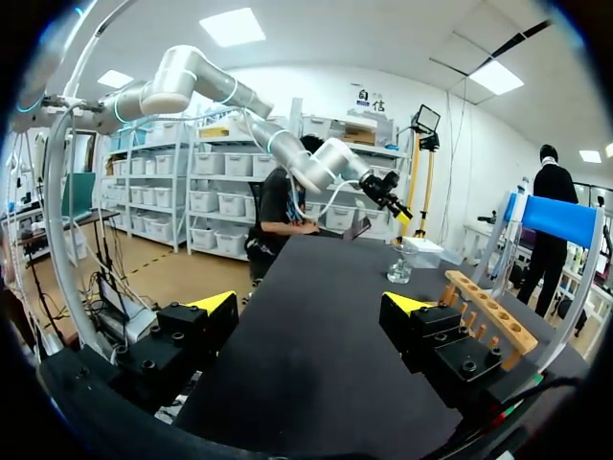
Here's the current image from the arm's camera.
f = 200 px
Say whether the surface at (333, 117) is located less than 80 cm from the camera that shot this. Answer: Nope
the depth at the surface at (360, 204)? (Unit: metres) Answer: 1.837 m
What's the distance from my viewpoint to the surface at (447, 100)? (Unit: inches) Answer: 78.3 in
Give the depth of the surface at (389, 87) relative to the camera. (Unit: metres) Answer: 2.062 m
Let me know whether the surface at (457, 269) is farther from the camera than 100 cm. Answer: Nope
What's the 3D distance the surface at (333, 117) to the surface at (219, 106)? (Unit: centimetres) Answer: 166.8 cm
